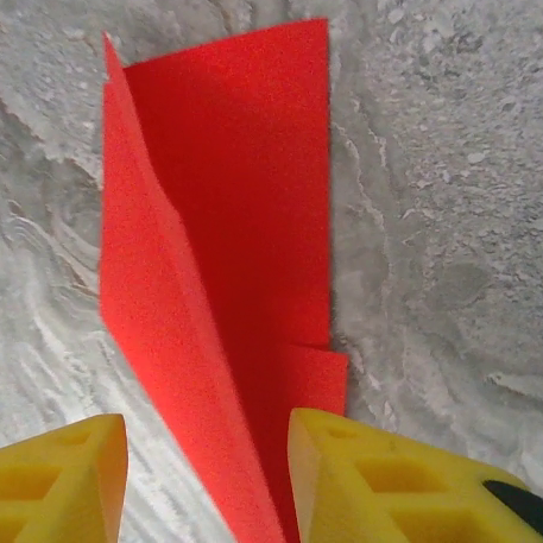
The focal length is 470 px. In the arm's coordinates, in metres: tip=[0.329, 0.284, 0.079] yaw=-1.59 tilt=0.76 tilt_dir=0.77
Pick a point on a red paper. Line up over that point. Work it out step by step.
Red paper: pixel (216, 239)
Going straight down, the gripper lands at: (312, 383)
Error right in the picture ≈ -0.032 m
Error up in the picture ≈ 0.046 m
Picture right, in the arm's axes = (cos(yaw), sin(yaw)) = (cos(-1.59), sin(-1.59)) = (-0.019, -1.000)
Picture up, in the arm's axes = (-sin(yaw), cos(yaw)) = (1.000, -0.019)
Move = error right * picture right + error up * picture up = -0.032 * (-0.019, -1.000) + 0.046 * (1.000, -0.019) = (0.047, 0.031) m
Goal = tip + move = (0.329, 0.284) + (0.047, 0.031) = (0.376, 0.315) m
Distance to move = sqrt(0.047^2 + 0.031^2) = 0.056 m
Lined up already (within 0.02 m)? 0.056 >= 0.02, so no
